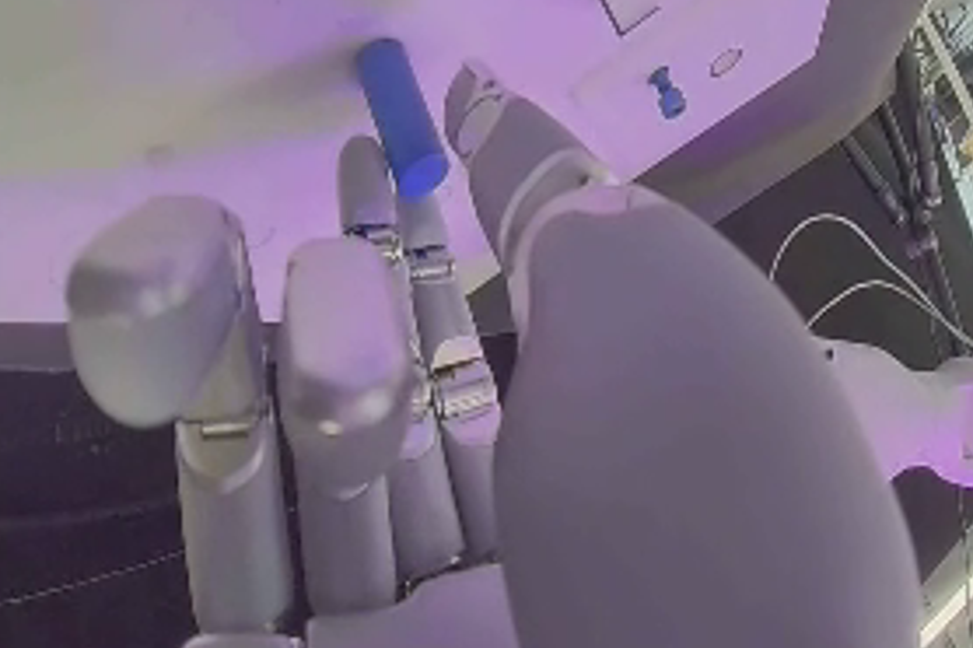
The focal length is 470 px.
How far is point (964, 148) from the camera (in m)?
2.343
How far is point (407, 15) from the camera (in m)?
0.140
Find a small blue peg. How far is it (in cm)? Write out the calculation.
Location: (400, 117)
Opposite edges: (371, 40), (429, 194)
Size in pixels = sqrt((429 - 371)**2 + (194 - 40)**2) = 165 px
Real size ~ 4.5 cm
Distance = focal length * real size / size in pixels = 470 * 4.5 / 165 = 12.8 cm
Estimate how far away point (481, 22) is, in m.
0.158
